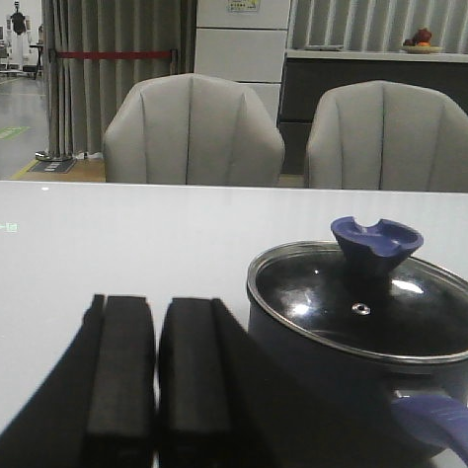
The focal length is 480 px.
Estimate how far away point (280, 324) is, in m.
0.32
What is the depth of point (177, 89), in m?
1.38
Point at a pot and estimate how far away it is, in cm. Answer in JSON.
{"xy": [362, 359], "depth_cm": 29.0}
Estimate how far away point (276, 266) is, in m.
0.40
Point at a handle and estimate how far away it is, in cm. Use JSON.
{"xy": [436, 420], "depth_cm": 24.1}
